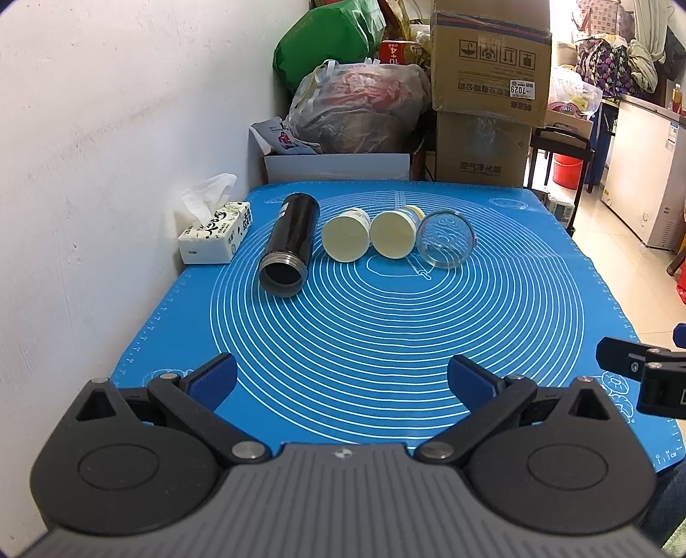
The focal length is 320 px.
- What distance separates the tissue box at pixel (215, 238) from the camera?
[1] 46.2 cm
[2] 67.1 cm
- 1
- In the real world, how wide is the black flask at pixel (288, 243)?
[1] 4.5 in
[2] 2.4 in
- 2
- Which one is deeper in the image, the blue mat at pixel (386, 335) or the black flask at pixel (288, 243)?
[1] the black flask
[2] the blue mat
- 1
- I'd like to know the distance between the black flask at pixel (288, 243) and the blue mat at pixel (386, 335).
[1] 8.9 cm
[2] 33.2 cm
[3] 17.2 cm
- 3
